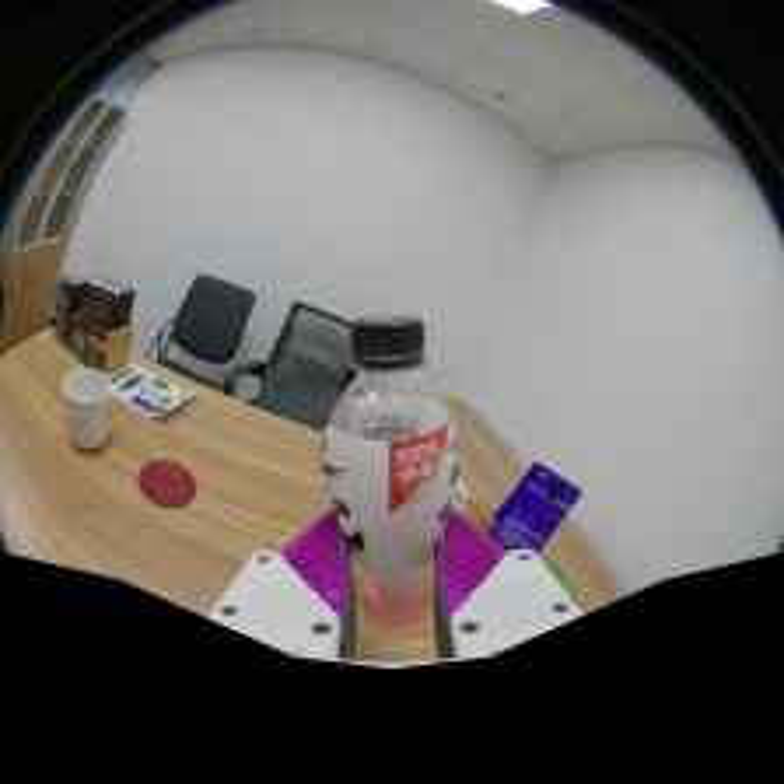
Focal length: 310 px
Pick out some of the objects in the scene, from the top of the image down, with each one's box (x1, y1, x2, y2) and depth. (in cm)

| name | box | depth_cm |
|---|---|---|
| black office chair | [147, 273, 256, 388] | 125.8 |
| black office chair | [224, 301, 357, 430] | 115.8 |
| red round coaster | [140, 462, 196, 508] | 31.4 |
| blue package | [490, 462, 581, 553] | 48.9 |

